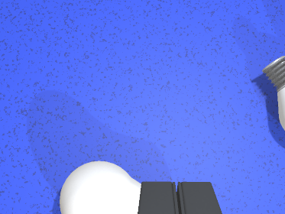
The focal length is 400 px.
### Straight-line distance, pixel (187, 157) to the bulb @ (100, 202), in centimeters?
7.6cm

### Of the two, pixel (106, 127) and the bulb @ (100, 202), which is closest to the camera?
the bulb @ (100, 202)

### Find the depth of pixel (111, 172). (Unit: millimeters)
215mm

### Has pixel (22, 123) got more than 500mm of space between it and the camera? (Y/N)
N

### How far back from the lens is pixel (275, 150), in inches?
10.4in

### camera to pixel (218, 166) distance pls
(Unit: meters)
0.259m

